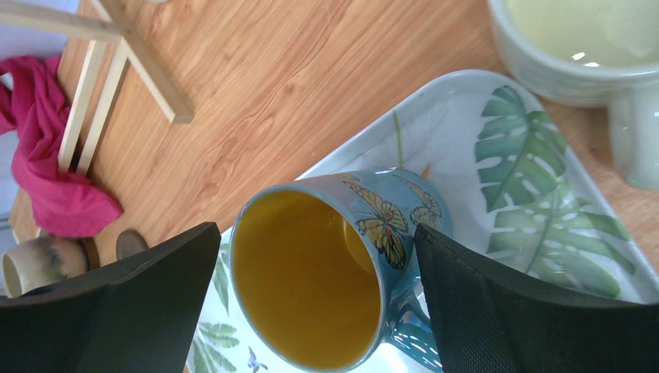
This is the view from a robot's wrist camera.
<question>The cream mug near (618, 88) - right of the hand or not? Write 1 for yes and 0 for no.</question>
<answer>1</answer>
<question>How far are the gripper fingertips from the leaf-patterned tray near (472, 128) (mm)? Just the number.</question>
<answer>124</answer>
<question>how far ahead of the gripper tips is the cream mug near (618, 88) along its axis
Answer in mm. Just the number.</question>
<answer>21</answer>
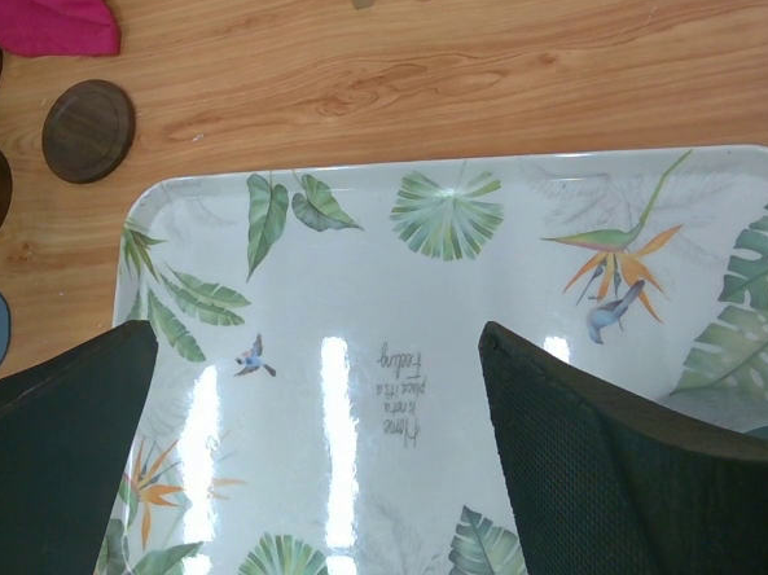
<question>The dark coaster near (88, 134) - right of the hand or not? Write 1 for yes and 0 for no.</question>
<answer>0</answer>
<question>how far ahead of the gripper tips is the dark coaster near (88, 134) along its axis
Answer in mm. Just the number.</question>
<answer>296</answer>
